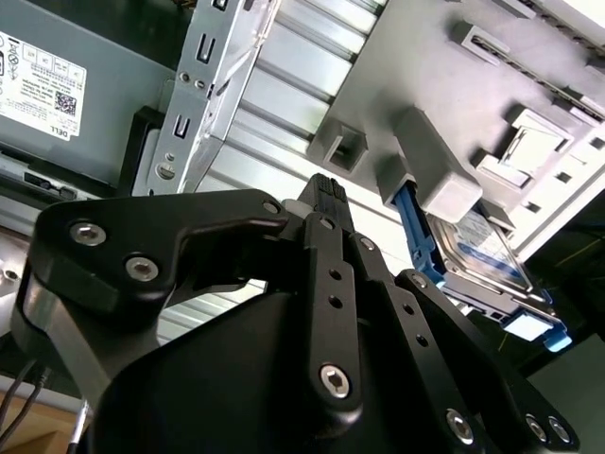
Q: Would you say the spot at pixel 350,177 sits under 20 cm away from the camera? Answer yes or no.
A: No
Q: Could you estimate how far the spot at pixel 423,227 is from the camera?
A: 28.3 cm
Q: distance from the spot at pixel 415,247 to the spot at pixel 163,119?
A: 18.9 cm
Q: Camera-to-spot at pixel 163,119 range?
A: 18.4 cm
Q: How far does the spot at pixel 350,177 sit from the spot at pixel 66,140?
A: 24.9 cm
